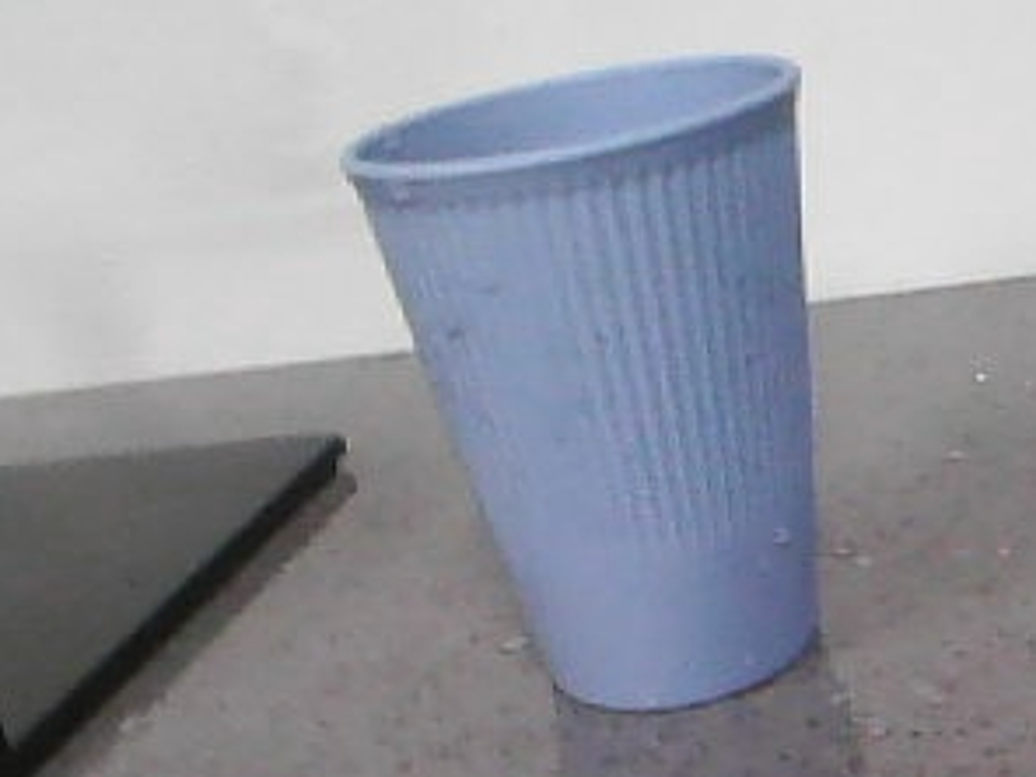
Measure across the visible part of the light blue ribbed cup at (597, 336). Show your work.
Real span ≈ 12.7 cm
Endpoints: (565, 77), (644, 709)
Span in pixels = sqrt((644 - 565)^2 + (709 - 77)^2) = 637 px
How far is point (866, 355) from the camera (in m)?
0.50
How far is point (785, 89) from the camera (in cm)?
28.8
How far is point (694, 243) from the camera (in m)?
0.28
